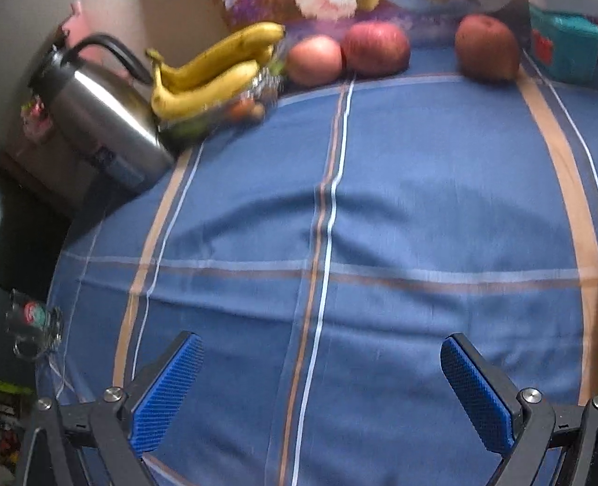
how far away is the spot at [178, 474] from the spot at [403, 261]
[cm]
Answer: 27.2
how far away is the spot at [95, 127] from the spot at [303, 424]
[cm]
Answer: 42.2
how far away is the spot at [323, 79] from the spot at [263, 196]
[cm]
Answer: 17.2
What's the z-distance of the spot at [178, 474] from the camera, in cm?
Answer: 18.2
